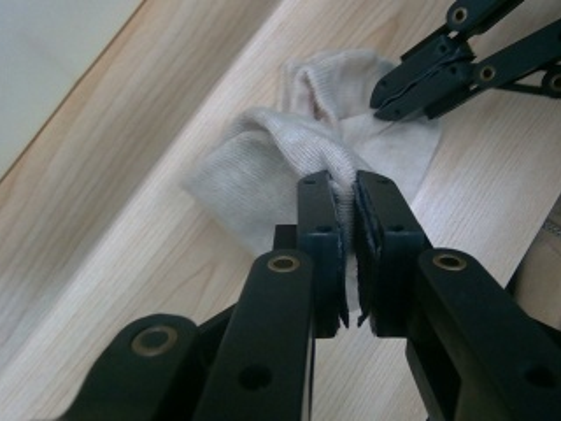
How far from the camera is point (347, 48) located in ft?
0.573

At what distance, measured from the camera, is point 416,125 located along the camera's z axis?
0.170 m

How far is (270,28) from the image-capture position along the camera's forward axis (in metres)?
0.172

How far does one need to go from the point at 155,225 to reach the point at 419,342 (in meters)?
0.127

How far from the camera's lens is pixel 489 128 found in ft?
0.593

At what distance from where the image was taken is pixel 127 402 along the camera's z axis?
1.80 inches

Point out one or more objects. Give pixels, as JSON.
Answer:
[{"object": "sock", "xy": [260, 179]}]

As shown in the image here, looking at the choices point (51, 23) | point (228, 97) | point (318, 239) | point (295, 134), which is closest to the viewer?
point (318, 239)

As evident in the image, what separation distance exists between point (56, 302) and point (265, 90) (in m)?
0.124

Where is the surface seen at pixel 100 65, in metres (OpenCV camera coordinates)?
(-0.074, -0.060, 0.165)

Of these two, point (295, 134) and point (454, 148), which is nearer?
point (295, 134)

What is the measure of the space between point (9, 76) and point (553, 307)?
10.11 inches

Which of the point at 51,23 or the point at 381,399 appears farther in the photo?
the point at 381,399

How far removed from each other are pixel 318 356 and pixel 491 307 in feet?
0.426

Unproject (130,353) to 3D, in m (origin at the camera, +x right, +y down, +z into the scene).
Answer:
(-0.020, 0.019, 0.052)

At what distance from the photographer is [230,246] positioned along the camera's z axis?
16.8 cm

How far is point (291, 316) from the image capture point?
0.054 metres

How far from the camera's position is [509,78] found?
0.119 meters
